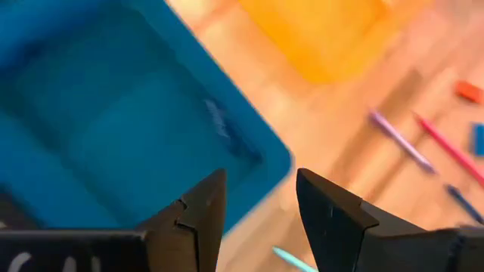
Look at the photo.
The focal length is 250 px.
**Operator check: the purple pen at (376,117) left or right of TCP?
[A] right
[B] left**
[A]

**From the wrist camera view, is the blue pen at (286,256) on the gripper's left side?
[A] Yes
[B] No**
[B]

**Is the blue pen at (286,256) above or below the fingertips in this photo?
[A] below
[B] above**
[A]

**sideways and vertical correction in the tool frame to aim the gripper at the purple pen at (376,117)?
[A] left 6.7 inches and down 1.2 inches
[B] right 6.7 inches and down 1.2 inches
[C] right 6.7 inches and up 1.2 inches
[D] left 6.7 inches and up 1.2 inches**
[B]

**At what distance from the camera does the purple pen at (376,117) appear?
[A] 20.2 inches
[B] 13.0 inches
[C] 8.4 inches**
[B]

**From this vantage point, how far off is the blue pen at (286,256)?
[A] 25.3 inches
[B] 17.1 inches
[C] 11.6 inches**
[C]

